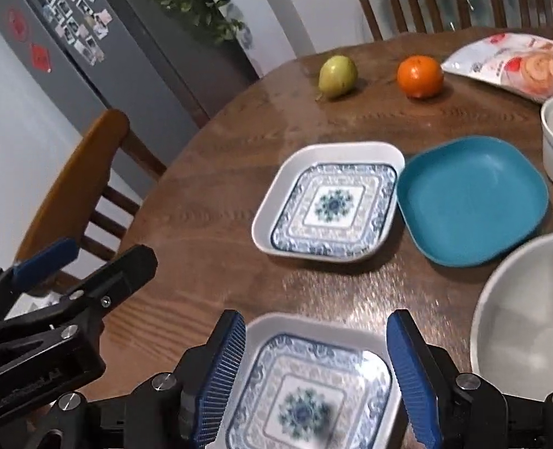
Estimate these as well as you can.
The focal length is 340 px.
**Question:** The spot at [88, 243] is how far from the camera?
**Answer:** The spot at [88, 243] is at a depth of 0.559 m.

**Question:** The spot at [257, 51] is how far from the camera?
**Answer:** The spot at [257, 51] is at a depth of 1.382 m.

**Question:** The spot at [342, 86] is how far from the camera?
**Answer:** The spot at [342, 86] is at a depth of 0.455 m.

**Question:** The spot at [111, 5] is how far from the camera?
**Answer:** The spot at [111, 5] is at a depth of 0.885 m.

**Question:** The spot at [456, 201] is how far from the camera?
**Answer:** The spot at [456, 201] is at a depth of 0.277 m.

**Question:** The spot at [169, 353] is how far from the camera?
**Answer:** The spot at [169, 353] is at a depth of 0.338 m.

